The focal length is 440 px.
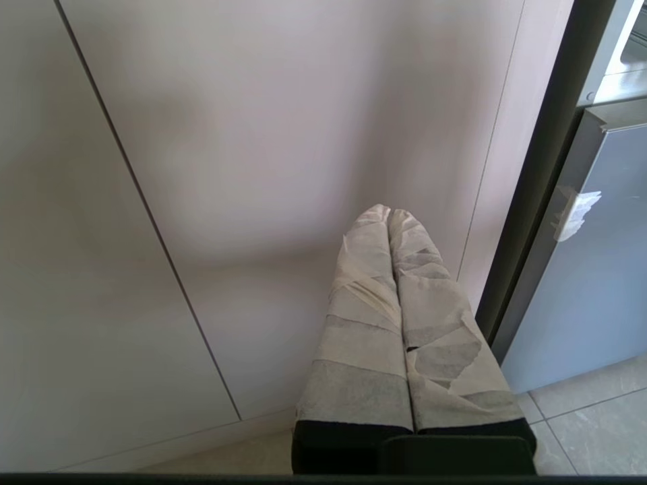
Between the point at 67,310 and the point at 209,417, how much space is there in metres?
0.439

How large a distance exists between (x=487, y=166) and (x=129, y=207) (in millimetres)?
478

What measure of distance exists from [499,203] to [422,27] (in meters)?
0.332

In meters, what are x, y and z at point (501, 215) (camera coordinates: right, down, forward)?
(0.292, -0.046, 0.710)

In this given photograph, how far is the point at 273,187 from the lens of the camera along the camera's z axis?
0.558m

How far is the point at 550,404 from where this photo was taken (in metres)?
1.081

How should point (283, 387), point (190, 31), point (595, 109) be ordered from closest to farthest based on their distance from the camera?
point (190, 31) < point (595, 109) < point (283, 387)

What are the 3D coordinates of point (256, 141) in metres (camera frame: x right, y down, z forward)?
(-0.076, -0.115, 0.507)

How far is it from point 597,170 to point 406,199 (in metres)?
0.254

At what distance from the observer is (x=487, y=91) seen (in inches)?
21.07

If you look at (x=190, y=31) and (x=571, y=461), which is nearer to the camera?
(x=190, y=31)

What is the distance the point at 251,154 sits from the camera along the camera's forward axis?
0.517 meters

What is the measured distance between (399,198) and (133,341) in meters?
0.465

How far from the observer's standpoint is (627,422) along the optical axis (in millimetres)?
1036

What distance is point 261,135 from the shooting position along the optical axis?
0.503 m

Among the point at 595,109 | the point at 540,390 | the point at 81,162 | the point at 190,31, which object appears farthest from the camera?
the point at 540,390

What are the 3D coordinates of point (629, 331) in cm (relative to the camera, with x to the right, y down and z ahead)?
(71.6, 20.9, 98.5)

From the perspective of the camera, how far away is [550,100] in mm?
590

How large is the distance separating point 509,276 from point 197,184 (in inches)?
22.88

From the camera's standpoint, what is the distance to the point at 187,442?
99.4 cm

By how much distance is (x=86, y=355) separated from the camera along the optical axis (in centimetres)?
69.7

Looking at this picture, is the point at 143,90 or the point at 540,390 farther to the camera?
the point at 540,390

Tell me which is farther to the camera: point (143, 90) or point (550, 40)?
point (550, 40)
